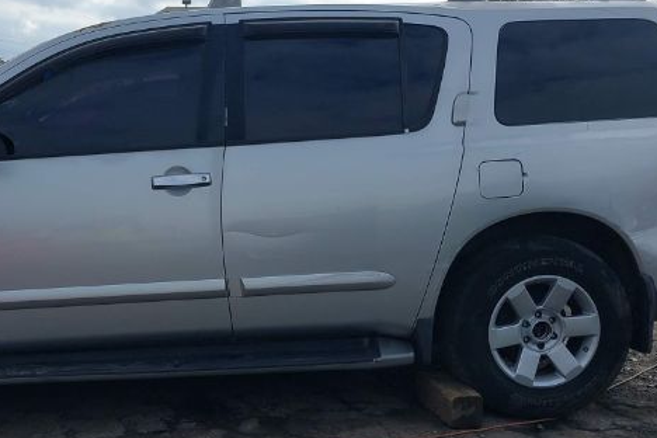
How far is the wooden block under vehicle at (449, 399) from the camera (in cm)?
462.9
